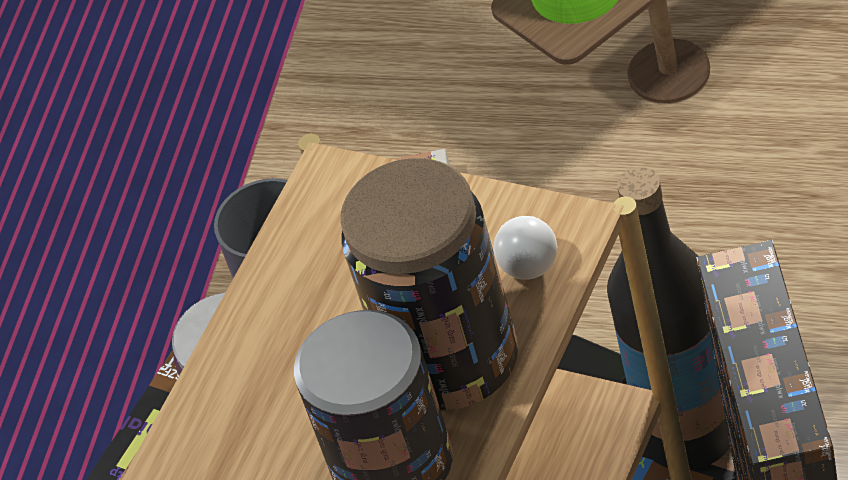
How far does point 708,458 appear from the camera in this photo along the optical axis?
6.815 ft

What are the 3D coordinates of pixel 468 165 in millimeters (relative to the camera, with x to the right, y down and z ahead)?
(38, -64, 2327)

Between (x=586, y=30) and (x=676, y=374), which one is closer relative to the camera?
(x=676, y=374)

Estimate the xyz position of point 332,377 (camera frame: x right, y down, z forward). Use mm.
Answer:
(-52, 78, 1530)

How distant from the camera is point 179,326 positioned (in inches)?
84.36

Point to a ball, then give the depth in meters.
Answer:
(525, 247), 1.661 meters

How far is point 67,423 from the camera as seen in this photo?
308.9 cm

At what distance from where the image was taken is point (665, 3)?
2279 millimetres

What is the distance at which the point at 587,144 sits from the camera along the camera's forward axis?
2.317m

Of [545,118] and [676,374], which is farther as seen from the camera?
[545,118]

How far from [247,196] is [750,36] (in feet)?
1.557

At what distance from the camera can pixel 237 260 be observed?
7.150 feet

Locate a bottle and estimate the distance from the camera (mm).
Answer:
(676, 327), 1947 mm

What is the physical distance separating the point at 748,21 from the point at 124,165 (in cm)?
116.6

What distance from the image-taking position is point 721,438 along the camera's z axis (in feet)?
6.793

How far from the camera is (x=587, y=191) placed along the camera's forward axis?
2.283 meters

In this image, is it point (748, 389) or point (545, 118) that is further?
point (545, 118)

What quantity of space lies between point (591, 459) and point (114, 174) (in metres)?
1.578
